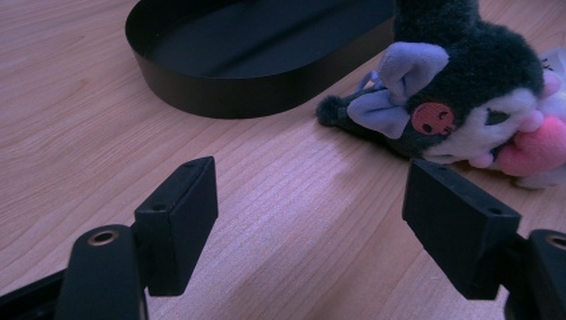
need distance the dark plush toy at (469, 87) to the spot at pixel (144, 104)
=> 18.4 centimeters
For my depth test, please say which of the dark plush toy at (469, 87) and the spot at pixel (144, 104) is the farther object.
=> the spot at pixel (144, 104)
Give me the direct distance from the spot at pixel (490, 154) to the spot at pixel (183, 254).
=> 15.2 centimeters
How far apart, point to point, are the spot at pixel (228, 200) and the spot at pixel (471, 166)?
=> 12.9 centimeters
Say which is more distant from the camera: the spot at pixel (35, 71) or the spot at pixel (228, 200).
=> the spot at pixel (35, 71)
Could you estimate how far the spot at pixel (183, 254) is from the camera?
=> 7.4 centimeters
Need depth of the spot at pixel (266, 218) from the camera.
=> 14.3 centimeters
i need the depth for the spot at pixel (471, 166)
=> 15.3 centimeters
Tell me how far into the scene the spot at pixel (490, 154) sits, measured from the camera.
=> 14.6 centimeters
